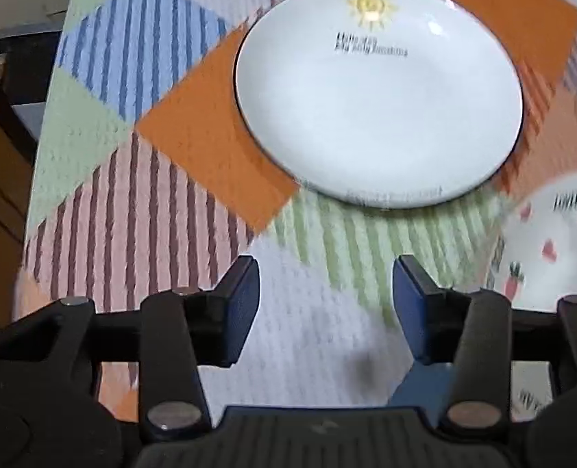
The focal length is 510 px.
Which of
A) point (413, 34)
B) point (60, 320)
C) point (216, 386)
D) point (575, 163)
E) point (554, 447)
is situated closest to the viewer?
point (554, 447)

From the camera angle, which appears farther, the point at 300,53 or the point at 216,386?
the point at 300,53

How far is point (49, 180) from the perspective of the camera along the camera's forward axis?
328 millimetres

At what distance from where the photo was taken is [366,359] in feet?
0.938

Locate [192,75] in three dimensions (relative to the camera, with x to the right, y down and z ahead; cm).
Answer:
(-7.3, -11.7, 36.6)

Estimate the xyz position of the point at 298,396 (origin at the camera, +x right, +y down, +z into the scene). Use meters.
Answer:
(0.005, 0.092, 0.277)

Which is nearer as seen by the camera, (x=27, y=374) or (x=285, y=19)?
(x=27, y=374)

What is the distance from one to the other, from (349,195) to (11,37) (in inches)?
57.94

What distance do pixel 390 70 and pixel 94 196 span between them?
0.232 m

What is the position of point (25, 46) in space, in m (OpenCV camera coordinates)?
(-0.829, -0.545, 1.361)

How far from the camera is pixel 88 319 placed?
3.60 inches

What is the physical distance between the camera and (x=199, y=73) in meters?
0.367

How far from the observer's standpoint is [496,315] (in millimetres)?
91

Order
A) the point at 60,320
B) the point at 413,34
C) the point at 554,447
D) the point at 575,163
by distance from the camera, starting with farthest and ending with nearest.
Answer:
the point at 413,34, the point at 575,163, the point at 60,320, the point at 554,447

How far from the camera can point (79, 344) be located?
82 millimetres

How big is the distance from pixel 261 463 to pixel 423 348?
61 millimetres

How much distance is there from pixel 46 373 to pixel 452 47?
0.369 meters

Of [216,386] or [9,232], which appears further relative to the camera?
[9,232]

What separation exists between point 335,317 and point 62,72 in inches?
11.05

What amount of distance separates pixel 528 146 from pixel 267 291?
0.703ft

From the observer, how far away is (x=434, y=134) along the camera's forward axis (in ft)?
1.119

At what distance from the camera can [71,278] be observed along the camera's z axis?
11.88 inches

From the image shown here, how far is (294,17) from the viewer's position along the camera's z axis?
0.358m
